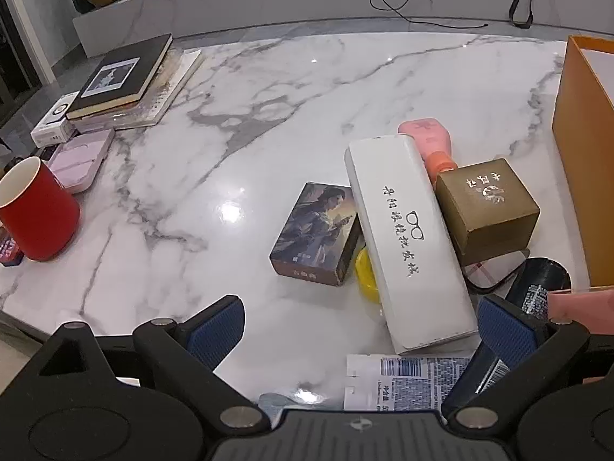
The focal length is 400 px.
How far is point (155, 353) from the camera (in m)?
0.076
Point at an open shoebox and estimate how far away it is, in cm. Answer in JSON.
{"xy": [606, 152], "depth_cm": 26.4}
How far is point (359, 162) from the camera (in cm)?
32.1
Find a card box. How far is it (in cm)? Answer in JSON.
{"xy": [317, 233], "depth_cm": 32.0}
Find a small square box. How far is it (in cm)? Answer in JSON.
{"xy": [488, 203], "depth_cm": 27.9}
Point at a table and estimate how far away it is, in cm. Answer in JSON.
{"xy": [251, 104], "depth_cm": 49.7}
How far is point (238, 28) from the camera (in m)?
1.516
